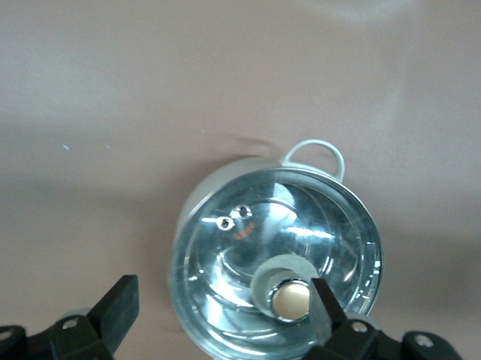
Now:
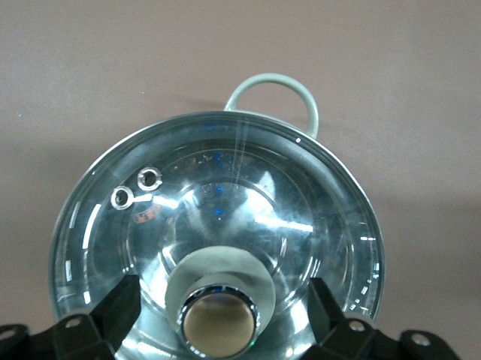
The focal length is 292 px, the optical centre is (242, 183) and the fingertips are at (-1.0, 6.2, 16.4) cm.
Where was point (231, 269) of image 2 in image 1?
[294, 268]
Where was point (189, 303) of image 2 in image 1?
[274, 289]
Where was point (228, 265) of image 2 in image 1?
[292, 265]
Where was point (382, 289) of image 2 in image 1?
[381, 282]
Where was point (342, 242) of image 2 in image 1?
[352, 246]
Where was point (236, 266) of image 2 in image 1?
[297, 266]
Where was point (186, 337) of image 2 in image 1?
[274, 310]
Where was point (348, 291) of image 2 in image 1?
[356, 282]
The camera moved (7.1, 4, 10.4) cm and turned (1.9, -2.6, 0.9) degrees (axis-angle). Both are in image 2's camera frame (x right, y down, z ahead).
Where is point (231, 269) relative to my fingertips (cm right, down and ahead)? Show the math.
Same point in image 1: (294, 268)
Lens distortion: small
With the camera's turn undone = (294, 268) rotated by (-1.9, 2.6, -0.9) degrees = (310, 279)
Shift in x = 310 − 231 = 79 px
Pixels from centre = 310 − 242 = 68 px
Depth = (focal length × move right − pixels from centre × move ahead) / shift = (292 × 7.1 − 68 × 10.4) / 79 = (2073.2 − 707.2) / 79 = 1366 / 79 = 17.3 cm
Right of the camera = (x − centre x) × depth / focal length = (231 − 242) × 17.3 / 292 = -0.7 cm
Down from the camera = (y − centre y) × depth / focal length = (269 − 183) × 17.3 / 292 = 5.1 cm
From the fingertips = (right, down, depth) − fingertips = (-0.7, 5.1, 17.3) − (-1.0, 6.2, 16.4) = (0.3, -1.1, 0.9) cm
Would the fingertips close on that exact spot? maybe
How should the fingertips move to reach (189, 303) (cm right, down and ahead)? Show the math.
Same point in image 1: (274, 289)
Lens distortion: small
With the camera's turn undone = (274, 289) rotated by (-1.9, 2.6, -0.9) degrees = (290, 300)
Shift in x = 290 − 189 = 101 px
Pixels from centre = 290 − 242 = 48 px
Depth = (focal length × move right − pixels from centre × move ahead) / shift = (292 × 7.1 − 48 × 10.4) / 101 = (2073.2 − 499.2) / 101 = 1574 / 101 = 15.6 cm
Right of the camera = (x − centre x) × depth / focal length = (189 − 242) × 15.6 / 292 = -2.8 cm
Down from the camera = (y − centre y) × depth / focal length = (303 − 183) × 15.6 / 292 = 6.4 cm
From the fingertips = (right, down, depth) − fingertips = (-2.8, 6.4, 15.6) − (-1.0, 6.2, 16.4) = (-1.8, 0.2, -0.8) cm
Would the fingertips close on that exact spot? yes
